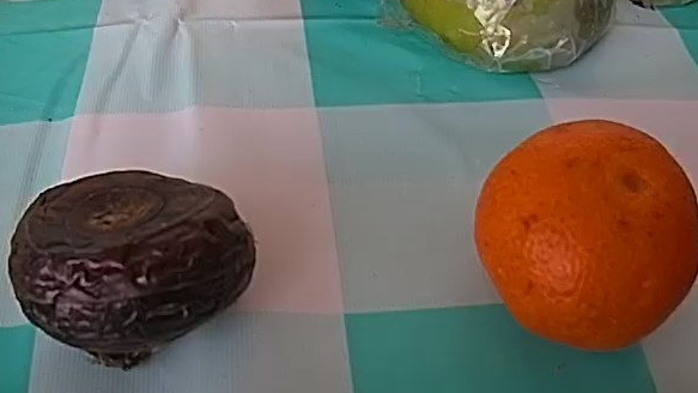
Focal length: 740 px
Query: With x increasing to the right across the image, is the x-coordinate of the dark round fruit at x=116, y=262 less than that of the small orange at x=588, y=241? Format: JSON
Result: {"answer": "yes"}
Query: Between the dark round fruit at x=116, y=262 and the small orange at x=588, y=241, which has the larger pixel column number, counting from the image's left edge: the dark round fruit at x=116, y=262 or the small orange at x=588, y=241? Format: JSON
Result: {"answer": "the small orange"}
